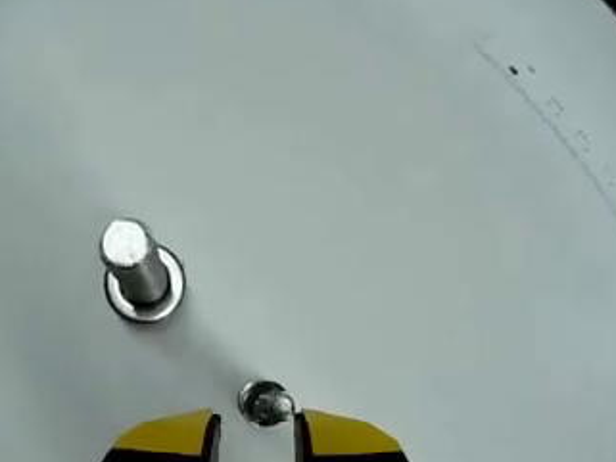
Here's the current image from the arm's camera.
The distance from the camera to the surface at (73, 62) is 8.5in.
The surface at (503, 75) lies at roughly 12.6in from the camera.
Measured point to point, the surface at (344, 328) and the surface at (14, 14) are 13.0in apart.
